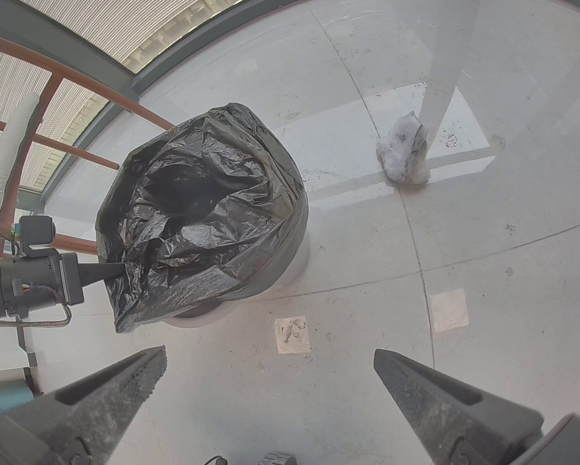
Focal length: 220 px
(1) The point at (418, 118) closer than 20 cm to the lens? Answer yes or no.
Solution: No
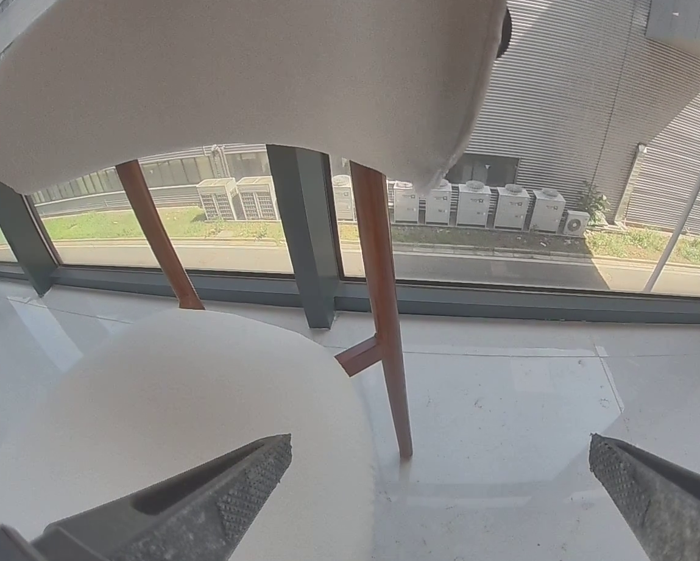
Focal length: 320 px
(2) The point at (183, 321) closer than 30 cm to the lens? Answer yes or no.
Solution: No
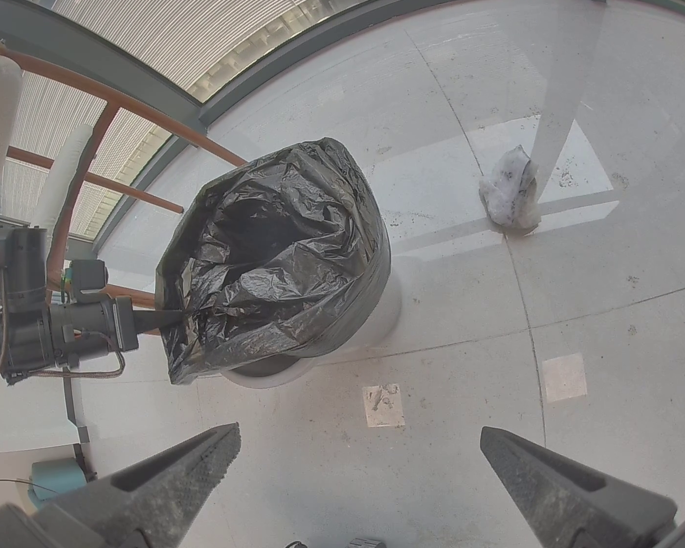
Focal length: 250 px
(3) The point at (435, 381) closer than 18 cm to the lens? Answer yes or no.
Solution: No
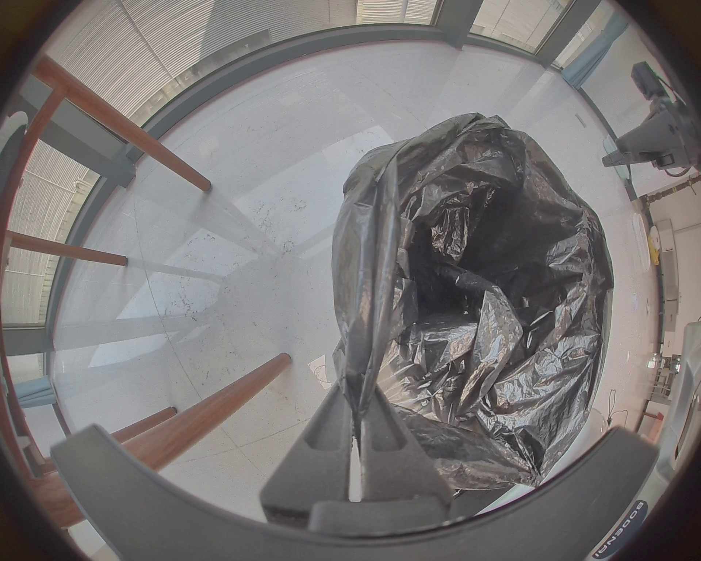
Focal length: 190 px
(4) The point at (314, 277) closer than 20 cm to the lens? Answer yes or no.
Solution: No
